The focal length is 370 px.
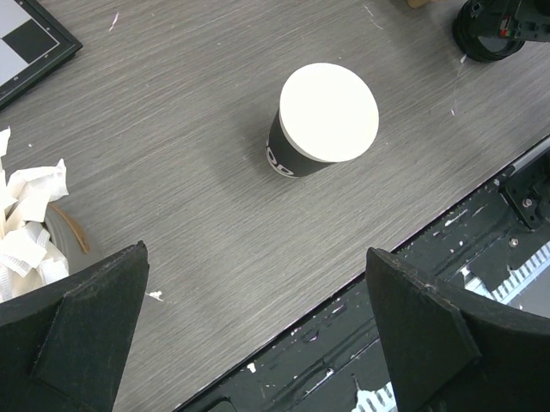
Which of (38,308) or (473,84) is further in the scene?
(473,84)

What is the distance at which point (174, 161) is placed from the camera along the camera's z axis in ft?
1.253

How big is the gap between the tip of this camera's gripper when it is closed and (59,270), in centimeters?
8.2

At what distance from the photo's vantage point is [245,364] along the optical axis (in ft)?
1.199

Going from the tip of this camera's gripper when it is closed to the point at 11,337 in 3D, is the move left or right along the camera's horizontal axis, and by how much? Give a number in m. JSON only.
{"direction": "left", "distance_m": 0.041}

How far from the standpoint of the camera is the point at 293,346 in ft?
1.243

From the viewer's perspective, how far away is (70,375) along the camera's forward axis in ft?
0.287

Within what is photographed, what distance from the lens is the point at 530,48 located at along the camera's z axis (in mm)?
545

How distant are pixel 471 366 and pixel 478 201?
451mm

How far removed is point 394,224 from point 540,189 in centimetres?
21.4

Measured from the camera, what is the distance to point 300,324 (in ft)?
1.269

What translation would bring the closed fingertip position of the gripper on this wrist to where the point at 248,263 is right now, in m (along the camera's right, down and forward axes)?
(-0.020, 0.041, 0.234)

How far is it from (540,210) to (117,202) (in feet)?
1.670

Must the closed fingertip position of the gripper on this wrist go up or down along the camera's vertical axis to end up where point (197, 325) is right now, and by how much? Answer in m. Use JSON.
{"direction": "down", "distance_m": 0.098}

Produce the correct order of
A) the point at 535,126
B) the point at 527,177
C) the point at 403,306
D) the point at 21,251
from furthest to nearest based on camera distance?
the point at 535,126
the point at 527,177
the point at 21,251
the point at 403,306

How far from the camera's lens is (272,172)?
0.408 metres

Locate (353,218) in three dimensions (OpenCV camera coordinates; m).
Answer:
(0.088, 0.014, 0.423)

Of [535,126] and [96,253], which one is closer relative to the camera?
[96,253]

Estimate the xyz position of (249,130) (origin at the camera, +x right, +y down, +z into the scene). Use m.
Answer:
(-0.028, -0.083, 0.410)

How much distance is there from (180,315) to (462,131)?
41.1cm

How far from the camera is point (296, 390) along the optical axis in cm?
37.0

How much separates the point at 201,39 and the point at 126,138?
0.468 ft

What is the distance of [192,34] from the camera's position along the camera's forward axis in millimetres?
413

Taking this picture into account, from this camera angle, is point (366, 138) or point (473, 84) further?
point (473, 84)

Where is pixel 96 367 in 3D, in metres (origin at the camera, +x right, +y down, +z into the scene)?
(-0.050, 0.046, 0.101)

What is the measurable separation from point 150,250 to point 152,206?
1.72 inches

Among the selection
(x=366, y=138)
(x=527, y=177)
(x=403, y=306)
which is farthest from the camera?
(x=527, y=177)
